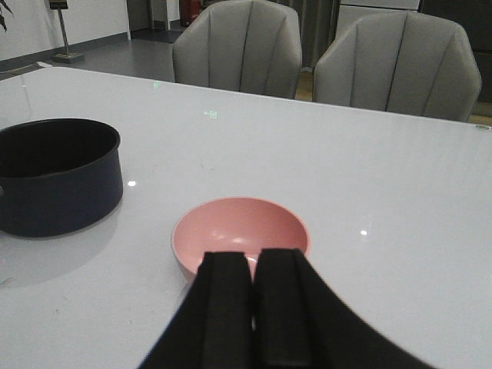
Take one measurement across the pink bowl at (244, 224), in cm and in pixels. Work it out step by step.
True size ≈ 13.2 cm
Opposite edges: (171, 241), (307, 231)
Apparent size = √((307 - 171)² + (241 - 231)²) = 136 px
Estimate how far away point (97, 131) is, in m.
0.54
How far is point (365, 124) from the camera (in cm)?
78.4
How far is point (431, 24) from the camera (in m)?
1.16
